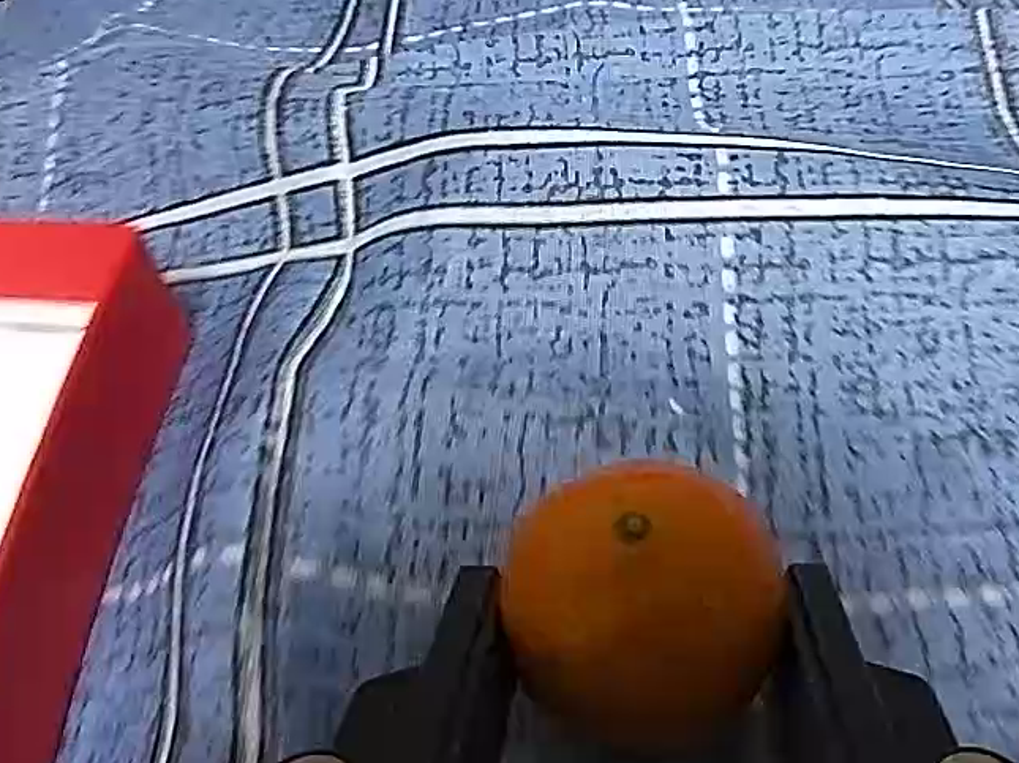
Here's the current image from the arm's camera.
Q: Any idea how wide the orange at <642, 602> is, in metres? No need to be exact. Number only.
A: 0.03
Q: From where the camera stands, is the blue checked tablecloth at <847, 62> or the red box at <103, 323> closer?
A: red box
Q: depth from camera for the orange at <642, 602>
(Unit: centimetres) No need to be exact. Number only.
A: 10
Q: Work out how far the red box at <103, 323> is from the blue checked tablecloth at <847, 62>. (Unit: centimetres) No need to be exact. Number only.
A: 16
